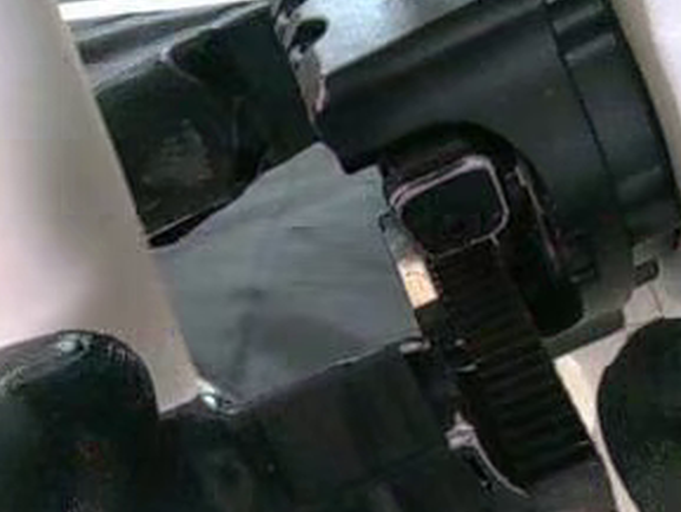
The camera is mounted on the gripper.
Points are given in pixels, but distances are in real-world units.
Length of the straight line joining the spot at [463, 237] and the spot at [559, 161]? Tell me briefly.
roughly 1.3 cm

If I drew a straight line from the spot at [649, 508] to the spot at [559, 468], how long would it be? Tell me briefly.
Approximately 1.1 cm.

Which is the closer of the two, the spot at [147, 428] or the spot at [206, 192]? Tell me briefly.
The spot at [147, 428] is in front.

Tell me the distance from the viewpoint to the spot at [630, 437]. Tell me briefly.
Estimated at 9.1 cm.

How much distance separates the camera from the spot at [559, 468]? Tell me briefly.
10.0 cm from the camera.

What is the depth value of the spot at [463, 237]? Tell me briefly.
Its depth is about 10.2 cm.

How far does the spot at [147, 428] sit from the spot at [630, 437]? Tell me briefly.
Around 4.7 cm.

